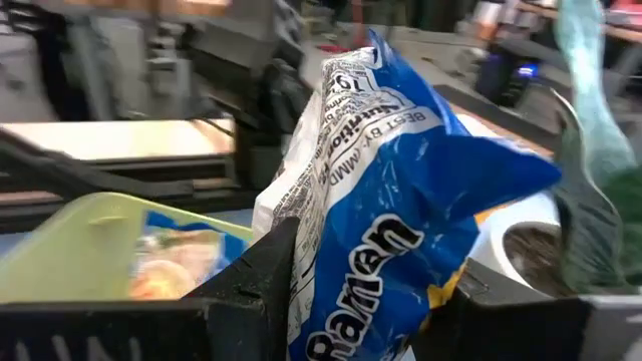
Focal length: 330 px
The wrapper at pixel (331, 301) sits 6.9 cm from the camera.
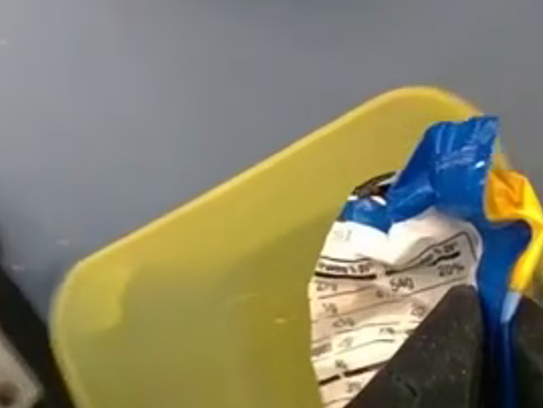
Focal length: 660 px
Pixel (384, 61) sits 21.3 cm from the camera.
